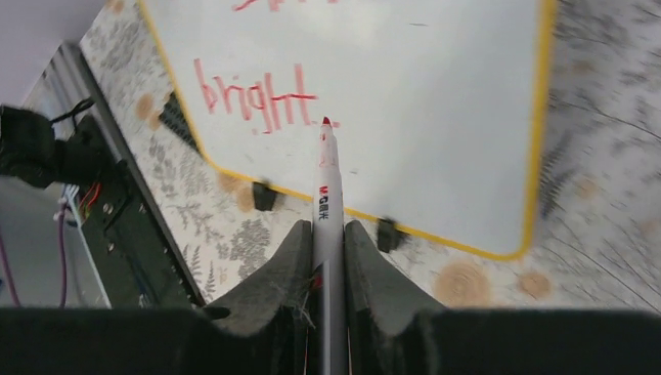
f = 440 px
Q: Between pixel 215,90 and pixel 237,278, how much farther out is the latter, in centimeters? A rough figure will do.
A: 8 centimetres
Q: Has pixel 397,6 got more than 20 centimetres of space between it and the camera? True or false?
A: true
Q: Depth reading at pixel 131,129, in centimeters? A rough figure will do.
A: 64 centimetres
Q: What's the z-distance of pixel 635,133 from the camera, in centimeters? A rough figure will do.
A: 32 centimetres
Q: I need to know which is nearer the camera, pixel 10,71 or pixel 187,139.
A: pixel 187,139
